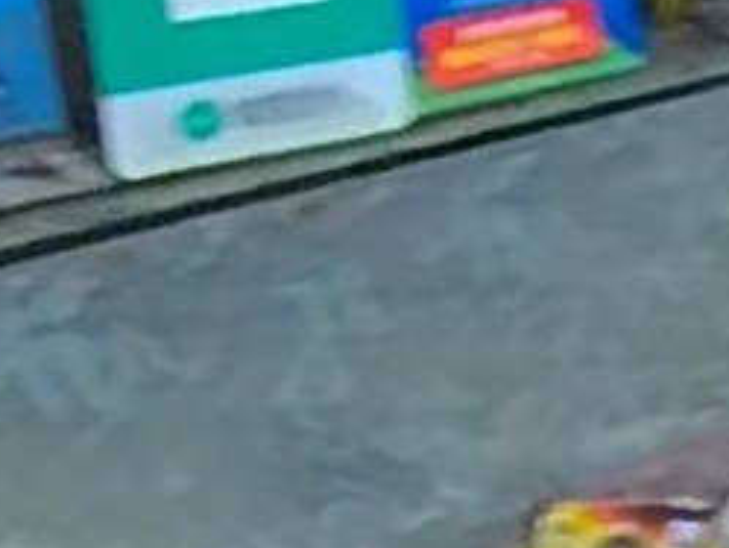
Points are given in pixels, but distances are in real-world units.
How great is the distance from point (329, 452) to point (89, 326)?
0.126 meters

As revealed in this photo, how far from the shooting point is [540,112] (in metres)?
0.647

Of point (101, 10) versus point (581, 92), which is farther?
point (581, 92)

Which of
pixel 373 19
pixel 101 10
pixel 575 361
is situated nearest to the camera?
pixel 101 10

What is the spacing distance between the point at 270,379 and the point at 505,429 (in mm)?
112

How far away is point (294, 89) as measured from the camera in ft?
1.996

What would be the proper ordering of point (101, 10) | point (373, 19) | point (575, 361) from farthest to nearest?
1. point (575, 361)
2. point (373, 19)
3. point (101, 10)

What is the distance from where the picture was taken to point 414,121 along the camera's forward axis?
63.3 cm

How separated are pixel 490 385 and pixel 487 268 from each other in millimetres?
50

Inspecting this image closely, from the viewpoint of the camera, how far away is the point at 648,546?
61.3cm

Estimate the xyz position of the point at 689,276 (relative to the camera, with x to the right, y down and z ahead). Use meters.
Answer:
(0.131, 0.001, 0.713)

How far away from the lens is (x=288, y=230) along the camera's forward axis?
602mm

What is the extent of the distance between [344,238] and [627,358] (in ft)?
0.507

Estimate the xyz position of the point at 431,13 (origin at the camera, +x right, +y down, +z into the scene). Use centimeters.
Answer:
(2.5, -9.5, 63.3)

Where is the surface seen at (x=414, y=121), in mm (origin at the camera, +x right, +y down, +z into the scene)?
(18, -55, 633)

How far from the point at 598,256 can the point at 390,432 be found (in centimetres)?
10.5

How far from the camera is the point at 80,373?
1.858 ft

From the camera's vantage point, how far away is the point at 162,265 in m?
0.573

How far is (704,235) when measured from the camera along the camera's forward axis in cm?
70.7

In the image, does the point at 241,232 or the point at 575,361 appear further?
the point at 575,361

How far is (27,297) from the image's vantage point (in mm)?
542

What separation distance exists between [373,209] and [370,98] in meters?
0.040

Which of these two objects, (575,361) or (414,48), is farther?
(575,361)
